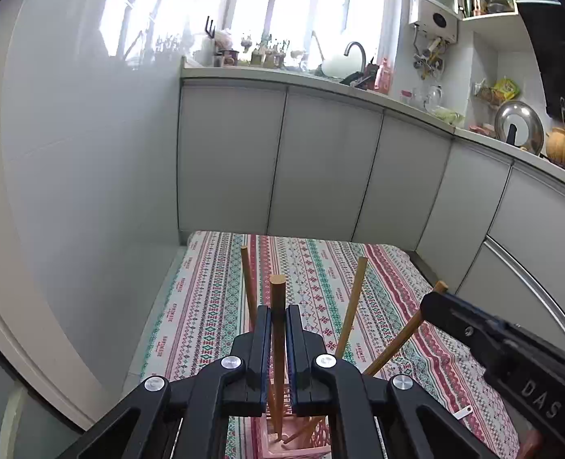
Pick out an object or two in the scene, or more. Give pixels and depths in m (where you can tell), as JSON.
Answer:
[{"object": "pink lattice holder", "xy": [293, 448]}, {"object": "patterned tablecloth", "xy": [205, 300], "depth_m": 0.411}, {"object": "glossy white wall", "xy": [83, 159], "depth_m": 0.334}]

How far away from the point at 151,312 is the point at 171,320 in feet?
1.59

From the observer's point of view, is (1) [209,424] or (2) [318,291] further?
(2) [318,291]

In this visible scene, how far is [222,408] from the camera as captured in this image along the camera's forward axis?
57 mm

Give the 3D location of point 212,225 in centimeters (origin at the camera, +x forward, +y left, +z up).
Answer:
(106.0, 30.5, 2.0)

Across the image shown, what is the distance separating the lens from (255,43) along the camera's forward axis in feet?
3.91

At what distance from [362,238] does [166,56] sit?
111.1 centimetres

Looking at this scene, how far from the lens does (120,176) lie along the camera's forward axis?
489mm

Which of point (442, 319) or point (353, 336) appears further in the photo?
point (353, 336)

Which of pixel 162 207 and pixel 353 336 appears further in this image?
pixel 162 207

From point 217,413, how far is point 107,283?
0.56 m

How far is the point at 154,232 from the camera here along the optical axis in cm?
75.7

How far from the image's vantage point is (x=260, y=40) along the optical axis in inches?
47.11

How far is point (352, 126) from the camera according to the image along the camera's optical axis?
910 mm

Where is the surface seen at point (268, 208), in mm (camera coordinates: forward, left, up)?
(1048, 59, 89)

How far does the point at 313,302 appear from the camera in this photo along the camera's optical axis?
1.490ft

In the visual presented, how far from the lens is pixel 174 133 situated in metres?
0.83

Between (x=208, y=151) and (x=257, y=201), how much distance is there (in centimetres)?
28.7
